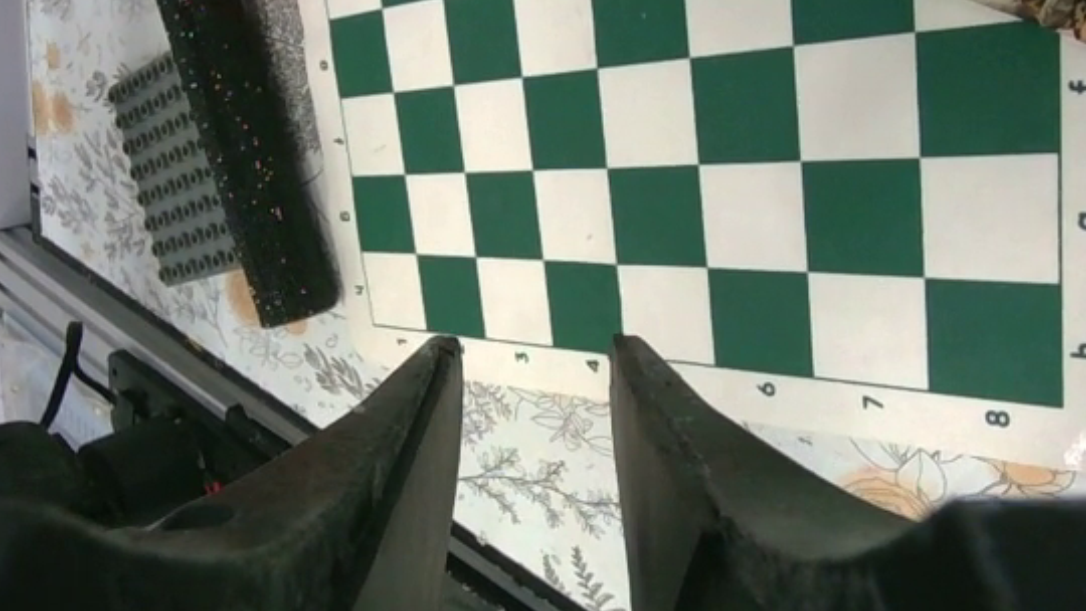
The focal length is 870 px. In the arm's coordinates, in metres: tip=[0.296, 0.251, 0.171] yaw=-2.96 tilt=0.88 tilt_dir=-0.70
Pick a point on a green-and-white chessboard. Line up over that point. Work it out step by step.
Green-and-white chessboard: pixel (805, 181)
Where the gripper would land: (856, 203)
Offset right in the image ≈ -0.016 m
Offset up in the image ≈ 0.005 m
Image right, in the arm's axes = (cos(yaw), sin(yaw)) = (cos(-2.96), sin(-2.96)) = (-0.984, -0.181)
Image up, in the arm's axes = (-sin(yaw), cos(yaw)) = (0.181, -0.984)
Move = offset right × image right + offset up × image up = -0.016 × (-0.984, -0.181) + 0.005 × (0.181, -0.984) = (0.017, -0.002) m
Goal = tip + move = (0.296, 0.251) + (0.017, -0.002) = (0.313, 0.249) m
Length of the move = √(0.017² + (-0.002)²) = 0.017 m
Lined up to begin with (within 0.02 m)? 0.017 < 0.02, so yes
